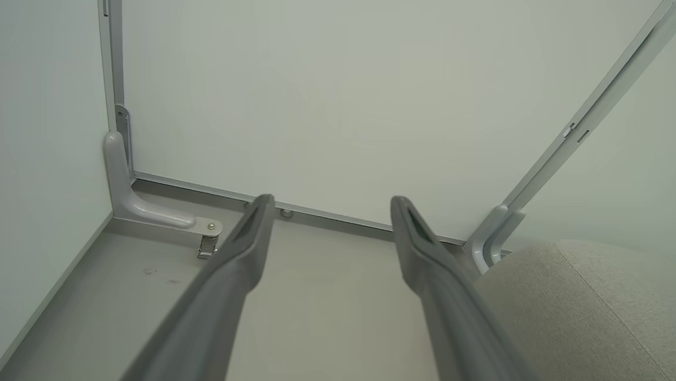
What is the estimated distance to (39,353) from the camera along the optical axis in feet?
1.268

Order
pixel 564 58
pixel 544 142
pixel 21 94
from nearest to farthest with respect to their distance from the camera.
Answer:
pixel 21 94, pixel 564 58, pixel 544 142

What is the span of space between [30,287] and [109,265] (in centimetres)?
19.6

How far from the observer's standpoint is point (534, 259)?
1.772ft

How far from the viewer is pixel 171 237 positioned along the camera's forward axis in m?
0.626

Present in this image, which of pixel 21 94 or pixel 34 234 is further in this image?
pixel 34 234

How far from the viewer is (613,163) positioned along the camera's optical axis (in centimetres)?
75.7

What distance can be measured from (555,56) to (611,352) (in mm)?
534

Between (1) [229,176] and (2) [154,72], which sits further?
(1) [229,176]

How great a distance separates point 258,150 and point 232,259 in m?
0.585

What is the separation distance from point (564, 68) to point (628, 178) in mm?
449

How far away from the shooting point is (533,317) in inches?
19.48

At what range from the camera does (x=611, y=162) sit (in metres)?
0.756

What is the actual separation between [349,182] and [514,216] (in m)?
0.497

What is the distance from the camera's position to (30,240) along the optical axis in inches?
12.73

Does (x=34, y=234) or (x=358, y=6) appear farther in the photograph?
(x=358, y=6)

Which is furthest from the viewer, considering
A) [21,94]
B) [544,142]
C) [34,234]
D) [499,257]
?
[499,257]

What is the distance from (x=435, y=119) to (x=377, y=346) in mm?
502

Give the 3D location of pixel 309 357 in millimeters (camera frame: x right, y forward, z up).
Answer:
(-53, 536, -317)

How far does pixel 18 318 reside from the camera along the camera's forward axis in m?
0.325

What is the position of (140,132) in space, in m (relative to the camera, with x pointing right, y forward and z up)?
(-0.415, 0.575, 0.123)

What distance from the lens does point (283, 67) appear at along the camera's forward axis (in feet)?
1.746

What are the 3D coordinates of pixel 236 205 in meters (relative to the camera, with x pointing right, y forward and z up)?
(-0.279, 0.777, -0.040)
